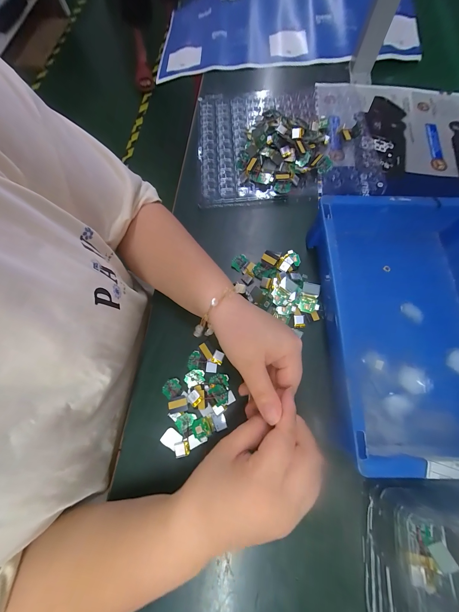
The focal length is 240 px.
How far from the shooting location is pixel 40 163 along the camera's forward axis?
189 mm

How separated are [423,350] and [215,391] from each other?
0.855 feet

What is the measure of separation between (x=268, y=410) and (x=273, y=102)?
0.544m

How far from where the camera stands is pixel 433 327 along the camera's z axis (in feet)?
1.011

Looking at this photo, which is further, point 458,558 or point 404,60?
point 404,60

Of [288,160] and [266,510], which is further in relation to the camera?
[288,160]

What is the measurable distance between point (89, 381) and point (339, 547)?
300 millimetres

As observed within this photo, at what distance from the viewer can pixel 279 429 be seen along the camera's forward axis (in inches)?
7.36

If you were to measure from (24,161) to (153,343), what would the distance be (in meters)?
0.217

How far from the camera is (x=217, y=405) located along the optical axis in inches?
11.34

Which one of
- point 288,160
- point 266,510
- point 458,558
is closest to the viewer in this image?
point 266,510

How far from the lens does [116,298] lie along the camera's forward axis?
236 millimetres

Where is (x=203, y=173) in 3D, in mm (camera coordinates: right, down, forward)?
(-44, -223, 404)

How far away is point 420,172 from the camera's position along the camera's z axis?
1.387ft

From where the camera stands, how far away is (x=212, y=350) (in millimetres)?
313

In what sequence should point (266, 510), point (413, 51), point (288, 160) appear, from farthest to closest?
1. point (413, 51)
2. point (288, 160)
3. point (266, 510)

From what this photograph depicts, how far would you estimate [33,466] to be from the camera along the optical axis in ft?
0.539

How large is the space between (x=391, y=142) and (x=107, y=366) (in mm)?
563

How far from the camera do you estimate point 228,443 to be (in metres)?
0.200

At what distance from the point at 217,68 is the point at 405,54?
16.55 inches

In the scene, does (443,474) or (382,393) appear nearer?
(443,474)

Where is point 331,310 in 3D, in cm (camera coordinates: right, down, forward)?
(13.2, 0.6, 31.1)

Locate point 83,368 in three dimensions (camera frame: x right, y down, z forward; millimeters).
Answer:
(-121, 52, 199)
